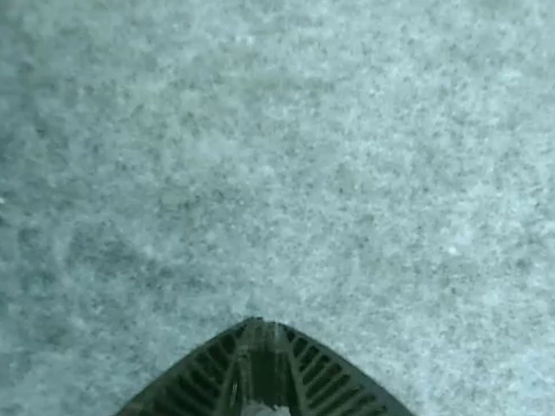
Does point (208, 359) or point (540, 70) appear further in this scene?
point (540, 70)

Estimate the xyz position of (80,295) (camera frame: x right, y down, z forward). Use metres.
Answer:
(-0.046, 0.020, 0.123)

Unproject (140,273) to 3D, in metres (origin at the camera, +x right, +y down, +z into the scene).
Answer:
(-0.033, 0.016, 0.125)

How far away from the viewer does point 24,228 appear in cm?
12.4

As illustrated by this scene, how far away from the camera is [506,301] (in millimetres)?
131

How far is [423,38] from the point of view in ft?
0.443

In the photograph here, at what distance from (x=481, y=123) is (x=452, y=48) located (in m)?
0.021

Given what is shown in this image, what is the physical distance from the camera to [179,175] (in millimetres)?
128

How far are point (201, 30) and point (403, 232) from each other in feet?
0.233

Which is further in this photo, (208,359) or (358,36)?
(358,36)

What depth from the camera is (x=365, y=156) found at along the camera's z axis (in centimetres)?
13.2

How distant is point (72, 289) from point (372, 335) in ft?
0.239

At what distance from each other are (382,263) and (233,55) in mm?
64

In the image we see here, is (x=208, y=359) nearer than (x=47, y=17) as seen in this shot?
Yes

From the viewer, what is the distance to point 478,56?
13.6 cm

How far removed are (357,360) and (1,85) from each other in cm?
10.7

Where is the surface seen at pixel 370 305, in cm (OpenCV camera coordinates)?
(2.4, 2.5, 12.8)

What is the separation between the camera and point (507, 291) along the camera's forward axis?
0.430ft

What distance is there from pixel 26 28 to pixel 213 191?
0.058 metres

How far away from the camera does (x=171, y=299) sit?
0.125 m

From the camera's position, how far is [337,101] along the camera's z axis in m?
0.132
